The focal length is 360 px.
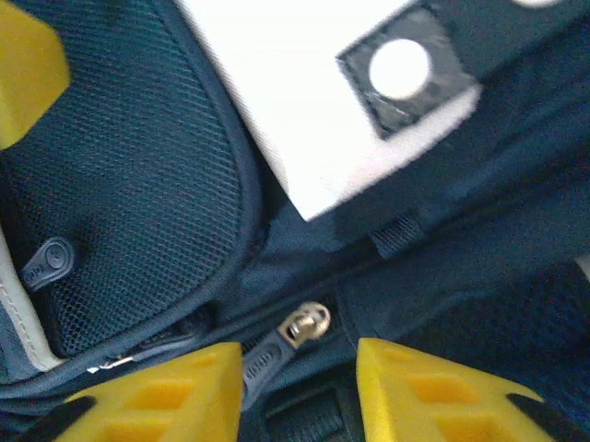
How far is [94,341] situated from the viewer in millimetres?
118

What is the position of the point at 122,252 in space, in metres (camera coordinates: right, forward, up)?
(-0.057, 0.117, -0.010)

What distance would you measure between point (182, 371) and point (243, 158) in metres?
0.058

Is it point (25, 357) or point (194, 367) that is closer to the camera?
point (194, 367)

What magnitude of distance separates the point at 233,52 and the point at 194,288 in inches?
2.71

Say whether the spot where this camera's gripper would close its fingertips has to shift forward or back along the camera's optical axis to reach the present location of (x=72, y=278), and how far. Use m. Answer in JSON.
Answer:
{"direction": "forward", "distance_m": 0.028}

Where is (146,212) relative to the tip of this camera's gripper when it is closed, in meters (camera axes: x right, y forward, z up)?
(-0.049, 0.021, 0.038)

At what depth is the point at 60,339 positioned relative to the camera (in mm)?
120

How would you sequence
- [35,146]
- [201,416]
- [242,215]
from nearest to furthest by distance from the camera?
[201,416] < [242,215] < [35,146]

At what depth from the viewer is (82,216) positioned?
0.122 metres

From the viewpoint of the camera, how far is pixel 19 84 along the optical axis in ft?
0.277

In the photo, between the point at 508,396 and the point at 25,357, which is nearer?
the point at 508,396

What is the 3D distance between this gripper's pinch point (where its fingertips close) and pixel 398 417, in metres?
0.036

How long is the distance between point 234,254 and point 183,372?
0.127 feet

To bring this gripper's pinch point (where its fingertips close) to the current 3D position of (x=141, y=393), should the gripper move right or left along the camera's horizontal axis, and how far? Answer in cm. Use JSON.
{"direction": "left", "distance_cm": 3.1}

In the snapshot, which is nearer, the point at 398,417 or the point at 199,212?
the point at 398,417

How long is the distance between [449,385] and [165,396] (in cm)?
5.7

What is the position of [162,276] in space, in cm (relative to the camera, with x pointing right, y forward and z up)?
(-4.2, 11.2, -1.7)

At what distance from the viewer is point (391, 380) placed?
69mm

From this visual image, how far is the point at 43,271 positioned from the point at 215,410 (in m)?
0.084

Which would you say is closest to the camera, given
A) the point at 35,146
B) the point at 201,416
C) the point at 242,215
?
the point at 201,416

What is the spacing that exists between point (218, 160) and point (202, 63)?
2.8cm

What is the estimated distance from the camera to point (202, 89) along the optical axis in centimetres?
10.3

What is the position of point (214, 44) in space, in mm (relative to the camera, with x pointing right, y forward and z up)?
(-23, 100, 49)

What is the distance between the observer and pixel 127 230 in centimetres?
11.7

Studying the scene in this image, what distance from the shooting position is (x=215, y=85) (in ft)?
0.335

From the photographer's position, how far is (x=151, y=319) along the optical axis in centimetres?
11.1
